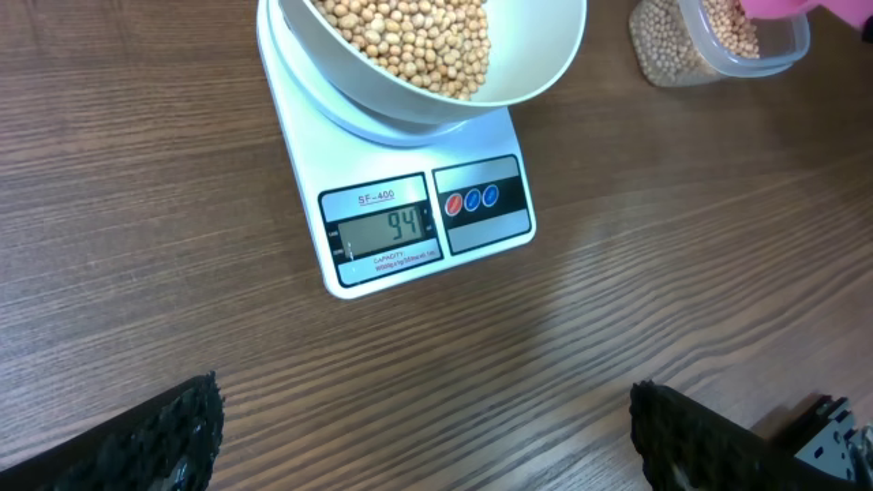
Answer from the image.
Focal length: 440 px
1. Please state the horizontal and vertical adjustment that aligns the gripper's axis with the bowl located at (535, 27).
In the wrist camera view, aligning the jaws with the bowl takes a move of 0.058 metres to the right and 0.073 metres up.
2. Can you confirm the jaws are lined up with the scale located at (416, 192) to within 0.009 metres? Write 1 for yes and 0 for no.
0
3. In this wrist-cam shot, is the grey display on the left or the right side of the fingers?
To bring the tool in line with the grey display, nudge it left.
4. Going 0.1 metres along the direction the fingers point: short of the bowl still? Write 1 for yes and 0 for no.
1
